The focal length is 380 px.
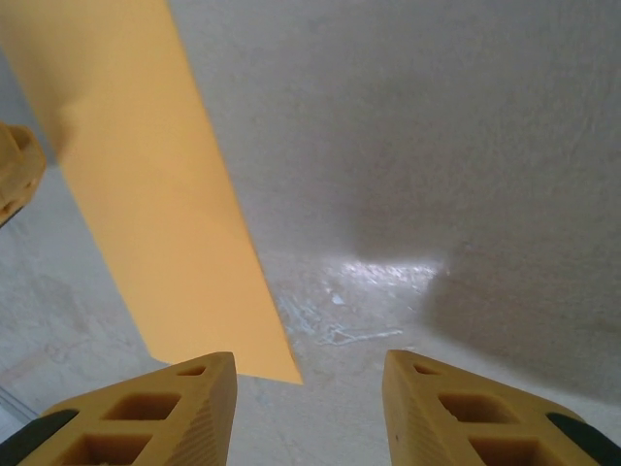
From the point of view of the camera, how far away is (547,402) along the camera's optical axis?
2.62 inches

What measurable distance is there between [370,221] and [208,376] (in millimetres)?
52

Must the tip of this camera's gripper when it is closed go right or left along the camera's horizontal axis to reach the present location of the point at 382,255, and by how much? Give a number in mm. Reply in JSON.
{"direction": "right", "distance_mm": 19}

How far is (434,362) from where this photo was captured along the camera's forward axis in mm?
83

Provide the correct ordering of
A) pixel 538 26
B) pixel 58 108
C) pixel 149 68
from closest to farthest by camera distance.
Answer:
pixel 538 26, pixel 149 68, pixel 58 108

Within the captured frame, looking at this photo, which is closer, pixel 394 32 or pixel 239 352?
pixel 394 32

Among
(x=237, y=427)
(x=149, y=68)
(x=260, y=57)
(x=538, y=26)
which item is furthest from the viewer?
(x=237, y=427)

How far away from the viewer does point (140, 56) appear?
0.12 meters

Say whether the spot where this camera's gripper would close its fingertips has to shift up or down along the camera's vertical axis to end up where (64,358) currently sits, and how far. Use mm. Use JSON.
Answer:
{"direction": "down", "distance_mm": 68}

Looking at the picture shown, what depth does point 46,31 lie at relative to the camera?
139 millimetres

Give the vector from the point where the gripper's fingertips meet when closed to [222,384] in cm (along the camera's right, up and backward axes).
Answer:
(-1.9, 0.1, 1.2)

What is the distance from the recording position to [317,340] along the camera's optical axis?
0.415 ft

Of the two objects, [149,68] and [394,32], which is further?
[149,68]

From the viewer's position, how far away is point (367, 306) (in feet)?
0.36

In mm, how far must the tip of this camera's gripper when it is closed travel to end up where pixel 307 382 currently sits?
50

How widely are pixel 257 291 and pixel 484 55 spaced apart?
0.10m

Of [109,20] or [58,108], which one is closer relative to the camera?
[109,20]

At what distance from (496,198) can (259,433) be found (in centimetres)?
15.3

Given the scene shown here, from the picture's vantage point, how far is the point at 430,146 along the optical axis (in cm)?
8.1

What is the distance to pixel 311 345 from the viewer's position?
129 mm

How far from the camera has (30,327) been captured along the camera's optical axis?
0.32 metres

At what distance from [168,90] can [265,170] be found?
0.04 metres

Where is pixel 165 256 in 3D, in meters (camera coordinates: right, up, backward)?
(-0.059, -0.011, -0.157)

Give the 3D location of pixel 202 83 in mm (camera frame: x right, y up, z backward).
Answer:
(-30, 42, -109)

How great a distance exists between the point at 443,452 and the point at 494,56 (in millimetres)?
67

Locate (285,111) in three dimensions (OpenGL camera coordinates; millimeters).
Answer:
(-6, 30, -97)
